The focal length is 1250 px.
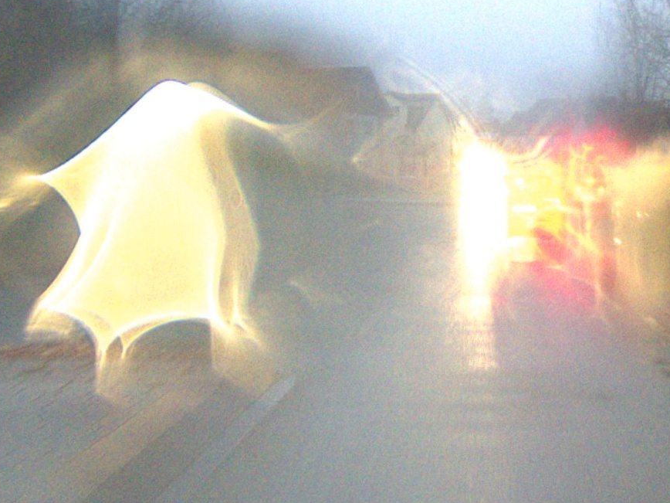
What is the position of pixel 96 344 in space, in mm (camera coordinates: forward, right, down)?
(10129, -1838, 681)

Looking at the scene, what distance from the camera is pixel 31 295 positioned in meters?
10.1

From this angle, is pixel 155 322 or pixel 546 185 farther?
pixel 546 185

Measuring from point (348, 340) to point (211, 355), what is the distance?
89.5 inches

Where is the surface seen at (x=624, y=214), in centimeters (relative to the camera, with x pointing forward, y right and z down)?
(2076, 489, -58)

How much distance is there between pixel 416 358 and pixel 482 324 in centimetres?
227

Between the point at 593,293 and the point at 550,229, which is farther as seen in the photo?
the point at 550,229

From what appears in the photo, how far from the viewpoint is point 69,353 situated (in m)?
9.98

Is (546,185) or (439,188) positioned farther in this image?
(439,188)

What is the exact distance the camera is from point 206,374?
9187mm

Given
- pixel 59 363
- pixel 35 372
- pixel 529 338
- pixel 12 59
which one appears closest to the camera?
pixel 35 372

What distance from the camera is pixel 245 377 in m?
9.15

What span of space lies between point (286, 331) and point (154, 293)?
2191mm

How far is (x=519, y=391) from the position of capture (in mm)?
9011

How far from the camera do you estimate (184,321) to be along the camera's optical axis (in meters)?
10.2

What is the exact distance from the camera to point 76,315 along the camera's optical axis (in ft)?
33.3

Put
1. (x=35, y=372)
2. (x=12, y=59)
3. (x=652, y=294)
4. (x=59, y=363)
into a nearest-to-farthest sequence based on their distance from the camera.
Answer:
(x=35, y=372)
(x=59, y=363)
(x=652, y=294)
(x=12, y=59)

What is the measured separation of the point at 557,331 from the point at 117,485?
6762 mm

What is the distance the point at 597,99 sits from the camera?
92.5 feet

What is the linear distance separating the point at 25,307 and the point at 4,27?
16.9 meters

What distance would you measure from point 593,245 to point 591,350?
16.0 metres

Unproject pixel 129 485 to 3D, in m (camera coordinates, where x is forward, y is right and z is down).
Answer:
(6.43, -1.00, 1.09)

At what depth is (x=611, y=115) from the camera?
93.3 feet
